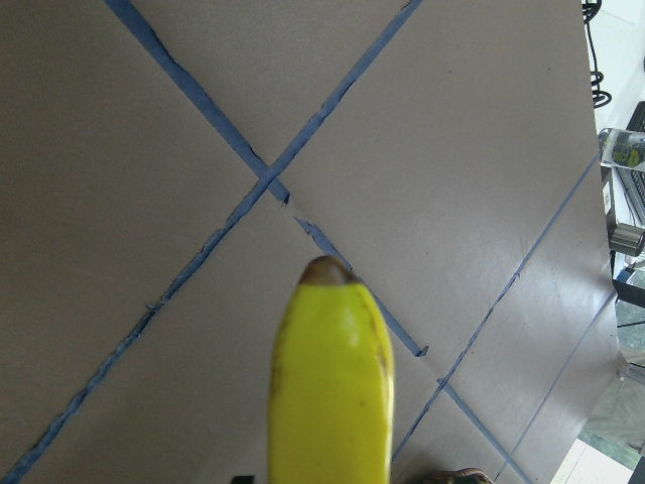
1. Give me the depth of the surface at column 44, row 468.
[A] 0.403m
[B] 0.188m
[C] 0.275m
[C]
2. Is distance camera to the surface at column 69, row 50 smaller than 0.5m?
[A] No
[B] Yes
[B]
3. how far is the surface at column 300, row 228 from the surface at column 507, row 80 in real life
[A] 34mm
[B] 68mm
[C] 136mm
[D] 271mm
[D]
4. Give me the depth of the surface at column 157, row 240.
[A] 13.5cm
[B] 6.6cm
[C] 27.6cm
[C]
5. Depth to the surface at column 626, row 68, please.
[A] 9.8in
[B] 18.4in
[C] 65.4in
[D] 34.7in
[D]
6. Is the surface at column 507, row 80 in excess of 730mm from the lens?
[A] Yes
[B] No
[B]
